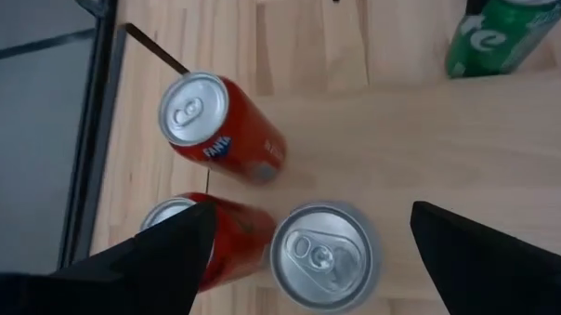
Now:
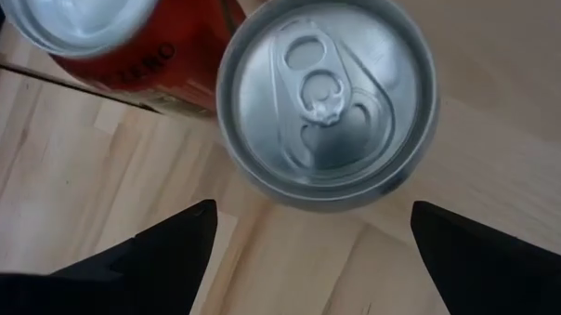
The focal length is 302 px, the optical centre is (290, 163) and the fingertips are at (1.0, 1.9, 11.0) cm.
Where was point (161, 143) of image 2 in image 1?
[218, 301]
